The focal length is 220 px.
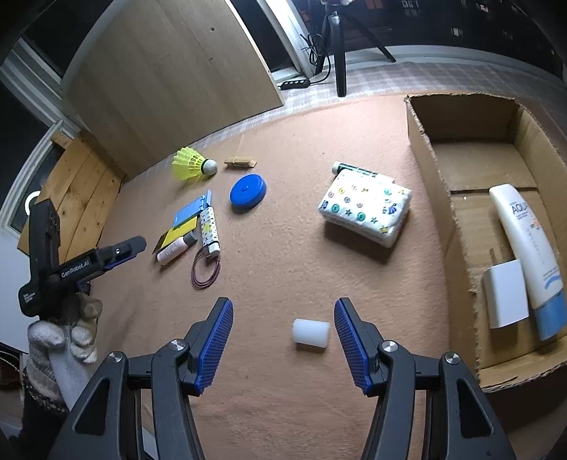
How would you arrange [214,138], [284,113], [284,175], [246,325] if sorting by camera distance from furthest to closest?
1. [214,138]
2. [284,113]
3. [284,175]
4. [246,325]

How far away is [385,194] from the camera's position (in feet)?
0.59

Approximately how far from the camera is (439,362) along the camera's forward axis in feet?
0.20

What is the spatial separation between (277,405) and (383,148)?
0.30 meters

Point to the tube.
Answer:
(528, 254)

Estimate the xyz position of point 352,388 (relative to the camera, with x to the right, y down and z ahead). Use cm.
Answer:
(5.7, 12.8, 14.3)

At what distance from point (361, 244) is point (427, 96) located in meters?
0.18

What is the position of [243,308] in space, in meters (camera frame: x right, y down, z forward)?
(-0.042, 0.081, 0.221)

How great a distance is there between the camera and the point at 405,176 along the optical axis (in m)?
0.21

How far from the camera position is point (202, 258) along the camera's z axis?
28.0cm

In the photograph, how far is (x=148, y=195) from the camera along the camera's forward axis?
0.46 m

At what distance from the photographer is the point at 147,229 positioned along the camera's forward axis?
1.279 feet

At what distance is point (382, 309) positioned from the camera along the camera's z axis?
0.17 m

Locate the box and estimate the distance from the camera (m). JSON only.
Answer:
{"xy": [432, 196], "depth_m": 0.172}

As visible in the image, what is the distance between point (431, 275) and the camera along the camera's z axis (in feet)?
0.52

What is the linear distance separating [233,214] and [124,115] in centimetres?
46.5

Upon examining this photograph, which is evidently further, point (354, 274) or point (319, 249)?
point (319, 249)

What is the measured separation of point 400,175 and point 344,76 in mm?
226

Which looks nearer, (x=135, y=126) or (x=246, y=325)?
(x=246, y=325)
